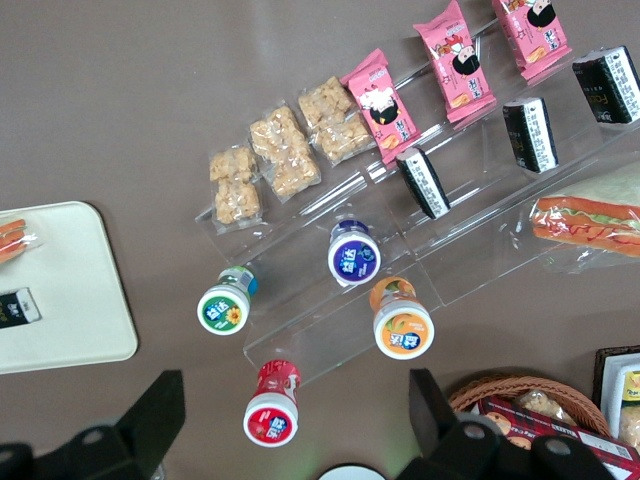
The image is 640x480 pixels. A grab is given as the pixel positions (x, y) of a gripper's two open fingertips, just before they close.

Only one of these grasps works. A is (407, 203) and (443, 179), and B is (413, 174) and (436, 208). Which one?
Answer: A

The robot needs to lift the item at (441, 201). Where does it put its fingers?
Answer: [[401, 193], [440, 170]]

